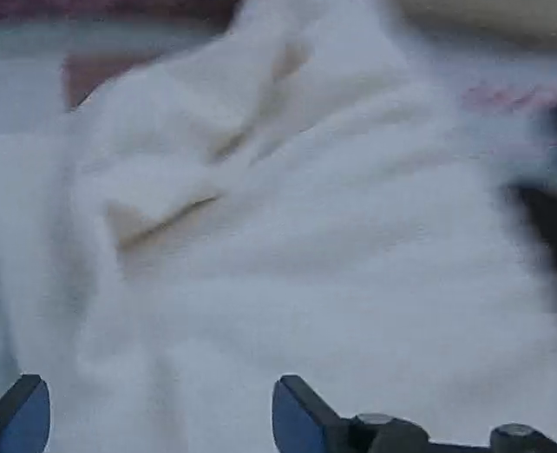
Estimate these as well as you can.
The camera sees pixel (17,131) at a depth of 0.32 metres.
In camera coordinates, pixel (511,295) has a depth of 0.29 metres.
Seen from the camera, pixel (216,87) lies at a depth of 0.31 metres.
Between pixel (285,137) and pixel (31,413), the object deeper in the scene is pixel (285,137).
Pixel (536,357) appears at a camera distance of 0.27 metres.
